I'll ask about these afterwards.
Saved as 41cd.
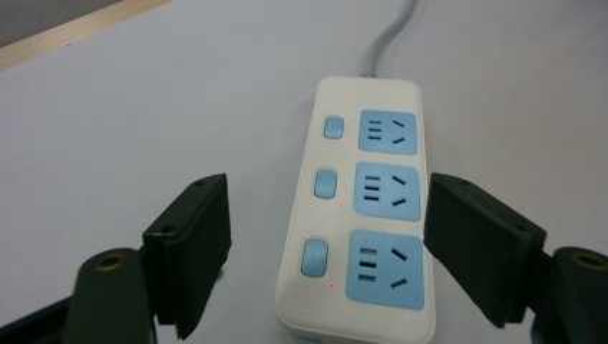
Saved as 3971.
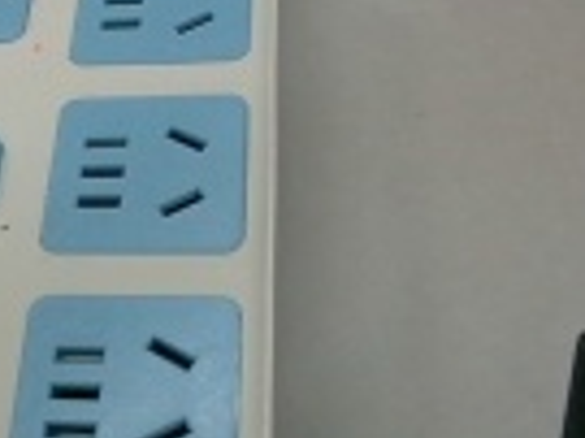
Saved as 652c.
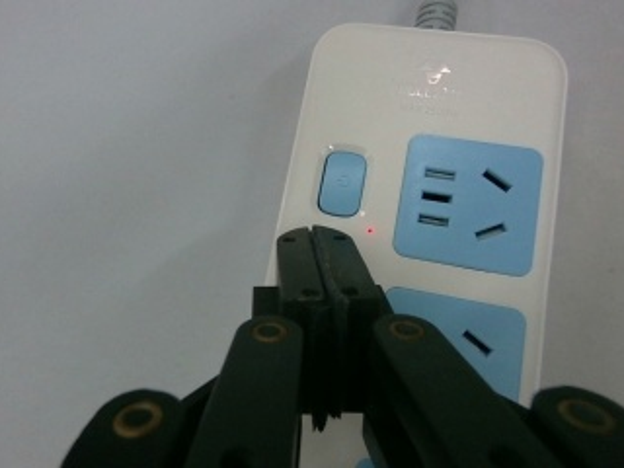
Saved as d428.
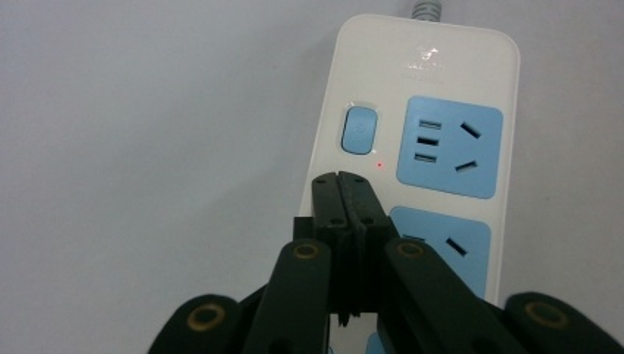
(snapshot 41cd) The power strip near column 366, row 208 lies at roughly 6.4in from the camera.
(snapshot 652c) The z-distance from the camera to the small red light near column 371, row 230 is 4.5in.
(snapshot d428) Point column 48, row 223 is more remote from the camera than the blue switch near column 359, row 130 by 1.3in.
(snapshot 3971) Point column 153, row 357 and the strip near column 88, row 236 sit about 1.0in from each other.
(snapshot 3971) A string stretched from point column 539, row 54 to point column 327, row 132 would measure 2.0in.
